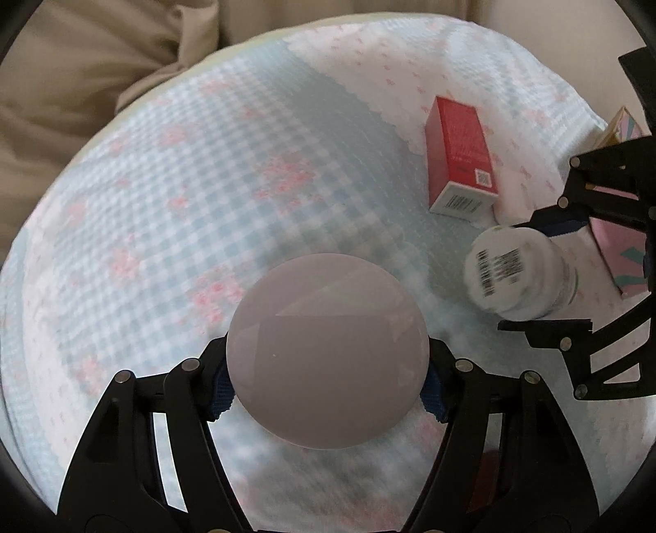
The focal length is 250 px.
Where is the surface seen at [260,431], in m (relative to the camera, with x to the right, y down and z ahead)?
(-0.043, 0.115, 0.126)

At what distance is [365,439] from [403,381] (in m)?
0.024

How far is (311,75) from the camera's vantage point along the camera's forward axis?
0.829ft

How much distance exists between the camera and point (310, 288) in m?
0.086

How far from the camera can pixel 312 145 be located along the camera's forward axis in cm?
20.8

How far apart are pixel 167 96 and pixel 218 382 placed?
15.59 inches

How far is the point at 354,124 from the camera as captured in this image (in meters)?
0.217

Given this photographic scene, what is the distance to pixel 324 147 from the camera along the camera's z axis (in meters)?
0.207

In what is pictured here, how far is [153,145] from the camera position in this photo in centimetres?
22.6

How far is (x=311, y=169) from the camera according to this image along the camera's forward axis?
19.8 cm

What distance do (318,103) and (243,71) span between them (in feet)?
0.479

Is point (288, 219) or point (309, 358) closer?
point (309, 358)

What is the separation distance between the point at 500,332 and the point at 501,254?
0.247 ft

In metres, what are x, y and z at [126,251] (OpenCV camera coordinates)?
(-0.186, 0.000, 0.178)

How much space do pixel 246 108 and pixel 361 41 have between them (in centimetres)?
22.4

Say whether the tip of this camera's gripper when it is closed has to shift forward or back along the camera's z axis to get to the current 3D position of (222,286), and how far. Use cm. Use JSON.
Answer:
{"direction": "forward", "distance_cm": 3.3}

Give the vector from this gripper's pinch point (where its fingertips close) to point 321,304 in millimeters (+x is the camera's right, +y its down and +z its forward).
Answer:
(-2, -17, -47)

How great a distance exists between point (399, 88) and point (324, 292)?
0.875 ft

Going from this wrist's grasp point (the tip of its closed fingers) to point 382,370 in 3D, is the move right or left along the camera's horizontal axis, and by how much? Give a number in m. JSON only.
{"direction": "right", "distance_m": 0.018}

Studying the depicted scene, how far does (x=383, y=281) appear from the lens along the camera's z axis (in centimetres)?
8.7

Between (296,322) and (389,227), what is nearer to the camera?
(296,322)

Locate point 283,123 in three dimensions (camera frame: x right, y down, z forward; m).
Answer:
(-0.043, -0.125, 0.221)

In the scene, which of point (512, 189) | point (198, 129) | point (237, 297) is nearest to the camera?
point (237, 297)

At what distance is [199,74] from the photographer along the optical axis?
0.282 m

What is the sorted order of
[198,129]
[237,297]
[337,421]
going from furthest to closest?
[198,129]
[237,297]
[337,421]

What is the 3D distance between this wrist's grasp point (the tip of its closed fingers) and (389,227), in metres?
0.082

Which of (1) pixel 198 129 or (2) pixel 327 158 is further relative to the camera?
(1) pixel 198 129
